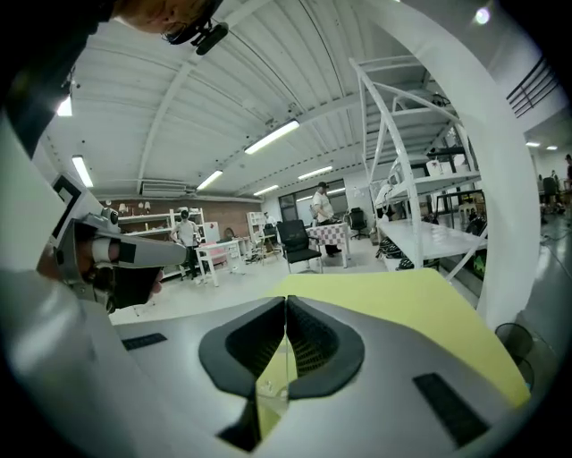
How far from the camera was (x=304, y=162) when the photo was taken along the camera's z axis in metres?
4.247

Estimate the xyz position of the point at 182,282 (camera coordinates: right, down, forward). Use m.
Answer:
(-2.605, 1.325, 2.766)

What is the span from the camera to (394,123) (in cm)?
48.6

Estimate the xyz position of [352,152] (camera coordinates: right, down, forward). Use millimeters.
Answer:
(1966, -2296, 3474)

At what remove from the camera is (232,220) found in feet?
17.938

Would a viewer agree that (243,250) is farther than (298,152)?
Yes

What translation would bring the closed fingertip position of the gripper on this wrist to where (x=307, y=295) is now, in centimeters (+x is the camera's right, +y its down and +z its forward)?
(7.9, 18.3, 34.2)

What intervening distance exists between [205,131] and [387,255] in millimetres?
3695

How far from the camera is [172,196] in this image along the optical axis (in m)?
3.675

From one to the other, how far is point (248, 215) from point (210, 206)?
157.1 cm

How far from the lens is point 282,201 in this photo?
5.149 m

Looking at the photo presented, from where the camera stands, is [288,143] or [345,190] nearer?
[288,143]

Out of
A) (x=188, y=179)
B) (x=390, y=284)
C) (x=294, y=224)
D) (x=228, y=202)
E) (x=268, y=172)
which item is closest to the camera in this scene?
(x=390, y=284)

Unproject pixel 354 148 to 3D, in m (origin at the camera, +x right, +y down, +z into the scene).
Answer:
(2.008, -2.390, 3.412)

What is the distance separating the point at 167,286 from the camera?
8.214ft

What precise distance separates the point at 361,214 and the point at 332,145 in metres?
2.619

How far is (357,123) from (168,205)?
5910mm

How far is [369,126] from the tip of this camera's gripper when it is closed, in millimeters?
1850

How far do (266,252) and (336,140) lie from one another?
371.2 centimetres

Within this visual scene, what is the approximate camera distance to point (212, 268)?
231.5 centimetres

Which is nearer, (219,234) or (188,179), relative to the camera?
(188,179)

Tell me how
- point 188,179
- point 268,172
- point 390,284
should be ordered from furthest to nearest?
point 268,172
point 188,179
point 390,284

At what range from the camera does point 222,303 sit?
1712 mm

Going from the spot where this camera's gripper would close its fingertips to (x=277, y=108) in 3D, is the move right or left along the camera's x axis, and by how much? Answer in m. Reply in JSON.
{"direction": "left", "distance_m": 0.149}

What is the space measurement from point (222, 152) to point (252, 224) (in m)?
2.920

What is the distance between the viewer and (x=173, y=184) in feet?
10.496

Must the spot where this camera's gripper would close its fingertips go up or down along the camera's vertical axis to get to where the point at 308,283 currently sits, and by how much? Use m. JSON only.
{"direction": "down", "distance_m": 0.169}
